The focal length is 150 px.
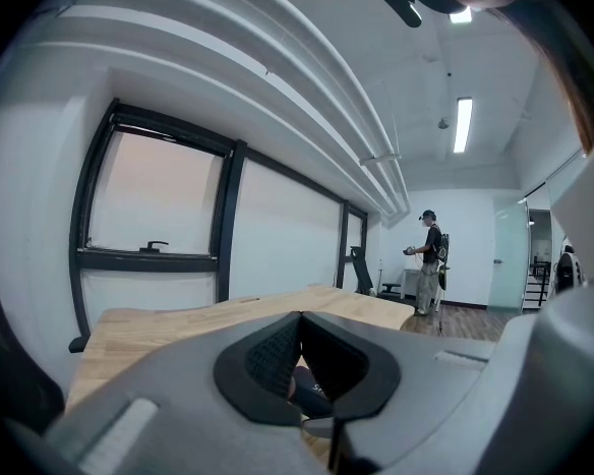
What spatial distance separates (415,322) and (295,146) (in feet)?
9.144

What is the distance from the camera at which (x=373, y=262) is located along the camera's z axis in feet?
8.982

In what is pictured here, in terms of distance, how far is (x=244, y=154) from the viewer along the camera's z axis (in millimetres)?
1036

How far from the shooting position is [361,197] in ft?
6.879

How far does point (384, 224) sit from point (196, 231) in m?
3.386

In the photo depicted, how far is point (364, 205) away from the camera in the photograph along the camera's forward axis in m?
2.450

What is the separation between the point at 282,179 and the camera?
4.677 ft

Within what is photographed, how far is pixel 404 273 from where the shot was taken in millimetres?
2775

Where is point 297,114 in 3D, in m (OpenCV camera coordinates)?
(-0.001, -0.936, 0.983)

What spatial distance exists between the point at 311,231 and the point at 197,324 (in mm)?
1457

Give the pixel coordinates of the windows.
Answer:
(155, 198)

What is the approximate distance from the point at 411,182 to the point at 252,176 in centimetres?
384.6

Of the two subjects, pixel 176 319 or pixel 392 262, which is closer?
pixel 176 319

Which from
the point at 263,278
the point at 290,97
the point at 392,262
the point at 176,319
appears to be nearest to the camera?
the point at 176,319

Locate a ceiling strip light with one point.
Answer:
[463, 125]

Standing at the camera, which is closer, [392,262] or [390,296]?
[390,296]

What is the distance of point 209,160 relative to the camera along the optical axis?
946mm

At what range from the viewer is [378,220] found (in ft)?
9.034

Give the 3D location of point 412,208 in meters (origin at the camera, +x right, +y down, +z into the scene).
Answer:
(2.744, -0.707, 3.100)
